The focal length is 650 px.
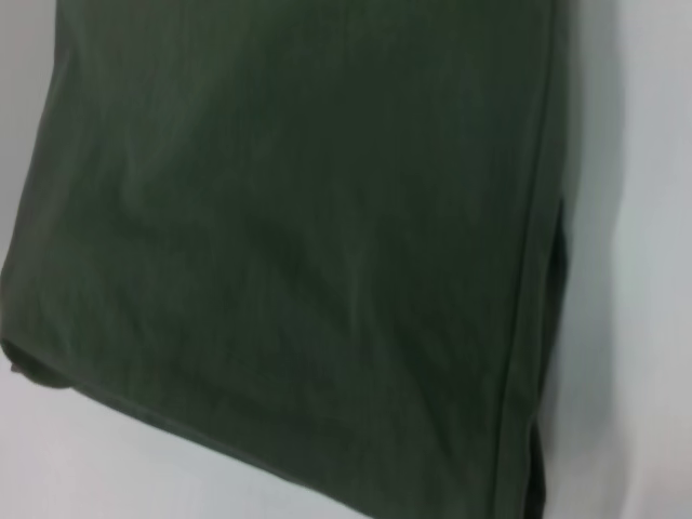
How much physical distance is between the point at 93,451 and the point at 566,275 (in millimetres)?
242

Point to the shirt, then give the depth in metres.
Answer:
(292, 237), 0.256 metres

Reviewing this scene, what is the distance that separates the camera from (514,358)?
0.222 meters

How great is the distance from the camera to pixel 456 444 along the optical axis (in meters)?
0.221

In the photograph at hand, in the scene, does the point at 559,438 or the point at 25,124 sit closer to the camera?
the point at 559,438

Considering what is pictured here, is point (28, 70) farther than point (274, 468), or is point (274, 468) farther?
point (28, 70)

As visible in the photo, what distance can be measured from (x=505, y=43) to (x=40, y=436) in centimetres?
29.8

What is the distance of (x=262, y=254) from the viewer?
260 millimetres

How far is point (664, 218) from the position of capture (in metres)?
0.214

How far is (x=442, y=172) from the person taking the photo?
23.4 centimetres

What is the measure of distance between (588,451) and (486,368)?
42 mm

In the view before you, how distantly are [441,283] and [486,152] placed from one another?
1.91 inches

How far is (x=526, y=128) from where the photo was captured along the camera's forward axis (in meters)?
0.228

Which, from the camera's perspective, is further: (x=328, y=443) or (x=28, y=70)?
(x=28, y=70)

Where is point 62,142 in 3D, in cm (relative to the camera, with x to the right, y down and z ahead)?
(-14.5, -5.9, 33.0)

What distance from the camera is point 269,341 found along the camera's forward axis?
255 millimetres

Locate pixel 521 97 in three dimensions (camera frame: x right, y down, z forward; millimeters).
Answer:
(59, -57, 229)

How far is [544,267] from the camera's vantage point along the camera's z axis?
0.225 m
